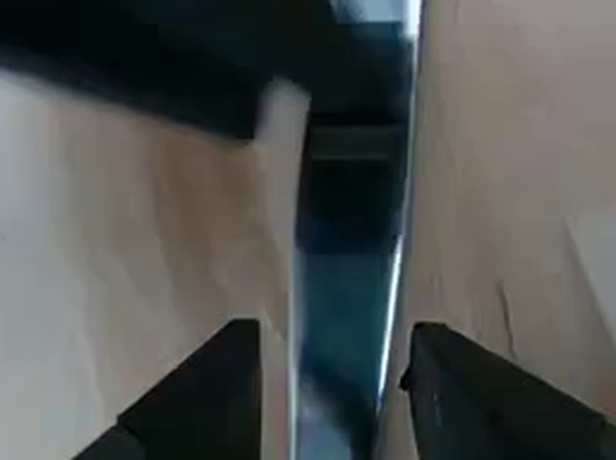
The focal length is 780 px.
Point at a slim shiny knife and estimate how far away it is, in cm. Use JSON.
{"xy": [355, 161], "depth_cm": 12.3}
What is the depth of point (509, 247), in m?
0.113
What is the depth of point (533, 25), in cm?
11.6
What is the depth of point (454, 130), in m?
0.120
